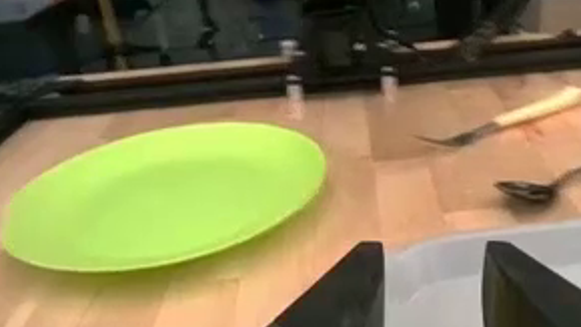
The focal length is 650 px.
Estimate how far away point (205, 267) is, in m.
0.45
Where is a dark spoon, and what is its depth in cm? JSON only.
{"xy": [537, 193], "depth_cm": 48.4}
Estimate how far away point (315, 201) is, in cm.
52.2
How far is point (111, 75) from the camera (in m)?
0.86
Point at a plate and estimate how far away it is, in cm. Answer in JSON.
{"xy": [173, 193], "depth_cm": 55.0}
